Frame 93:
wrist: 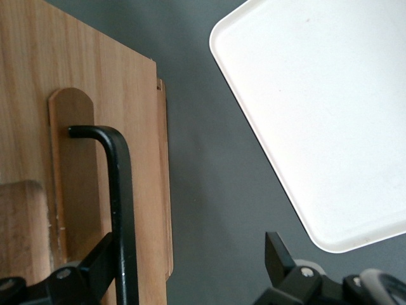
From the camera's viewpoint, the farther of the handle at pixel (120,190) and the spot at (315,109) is the spot at (315,109).
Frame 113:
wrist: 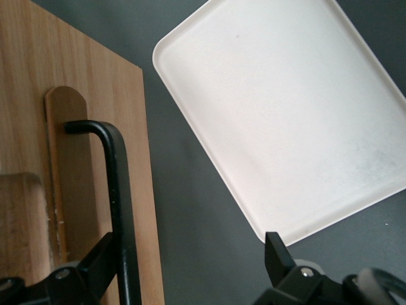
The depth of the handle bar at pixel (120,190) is 13.5 cm.
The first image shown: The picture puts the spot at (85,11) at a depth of 45.2 cm.
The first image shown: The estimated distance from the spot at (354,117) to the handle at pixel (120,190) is 33.0 cm.
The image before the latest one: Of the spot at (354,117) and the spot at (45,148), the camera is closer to the spot at (45,148).
